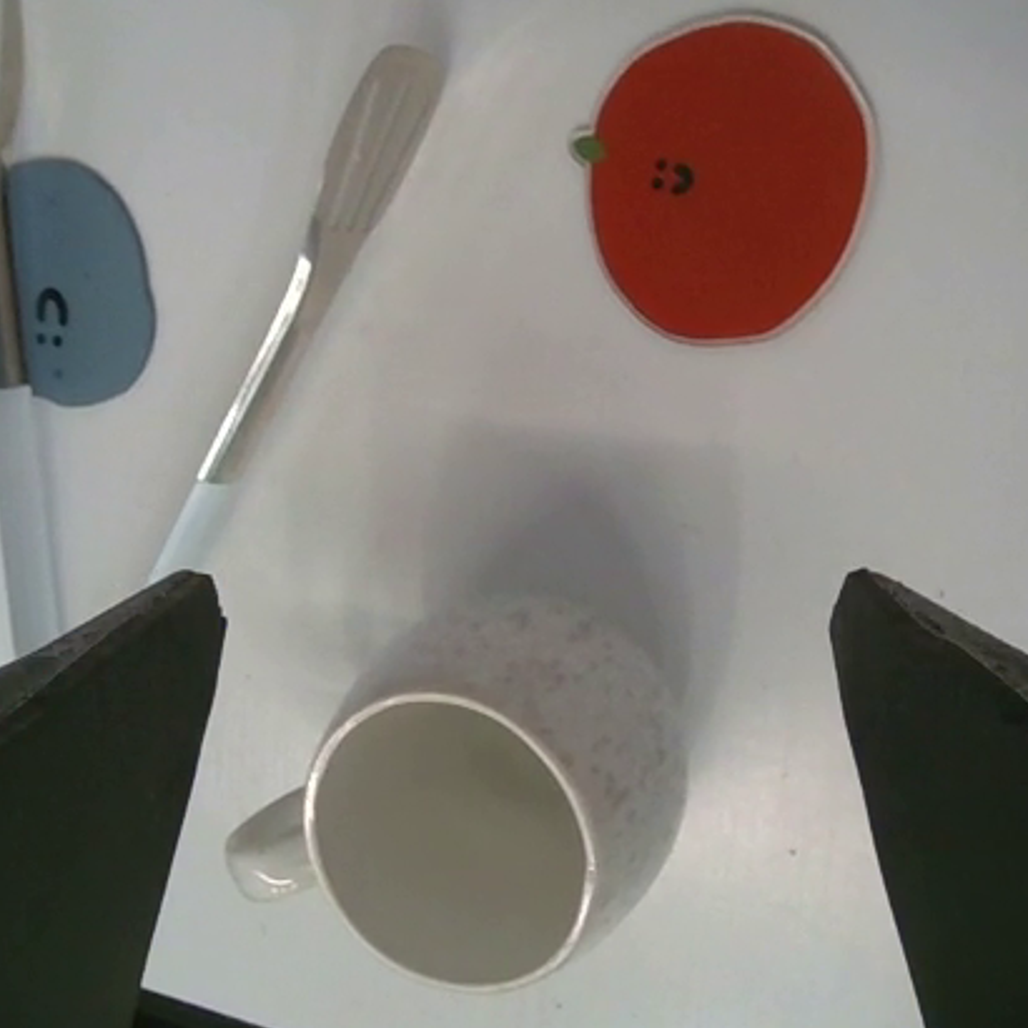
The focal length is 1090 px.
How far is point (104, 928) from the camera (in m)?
0.108
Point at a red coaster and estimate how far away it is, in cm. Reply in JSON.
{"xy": [725, 149], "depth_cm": 29.8}
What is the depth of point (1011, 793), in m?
0.094
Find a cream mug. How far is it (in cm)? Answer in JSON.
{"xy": [472, 826], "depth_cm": 31.9}
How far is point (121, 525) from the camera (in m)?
0.387
